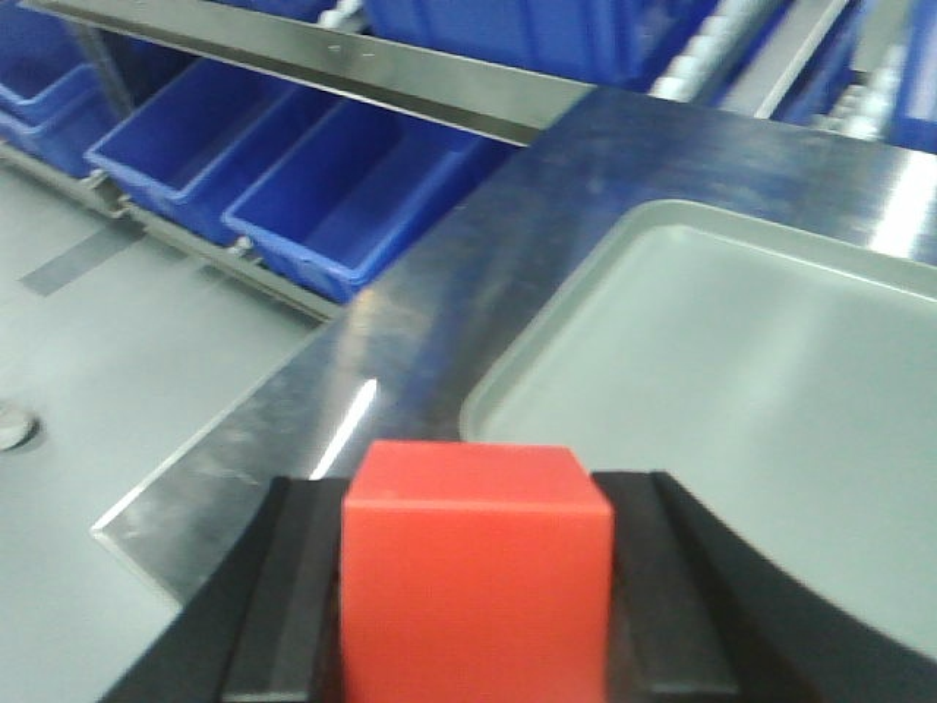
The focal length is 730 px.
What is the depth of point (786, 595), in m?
0.078
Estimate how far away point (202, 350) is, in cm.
157.1
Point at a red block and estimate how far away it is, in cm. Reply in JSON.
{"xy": [476, 577], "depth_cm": 8.7}
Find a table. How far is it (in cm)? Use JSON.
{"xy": [381, 353], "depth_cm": 44.2}
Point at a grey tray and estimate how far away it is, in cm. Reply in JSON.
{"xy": [763, 381], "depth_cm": 38.0}
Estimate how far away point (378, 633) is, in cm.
8.3
